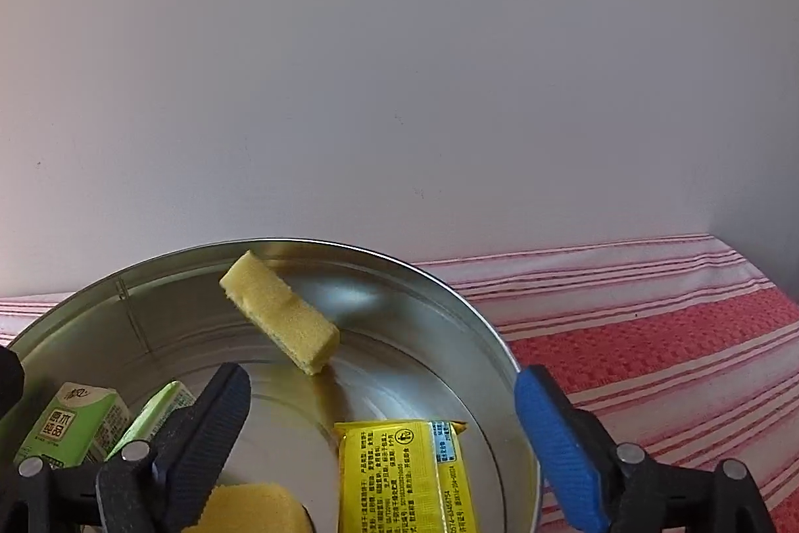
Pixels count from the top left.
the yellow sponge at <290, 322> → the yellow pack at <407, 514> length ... 10.9 cm.
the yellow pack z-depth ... 12.4 cm.
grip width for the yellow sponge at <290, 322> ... 2.5 cm.
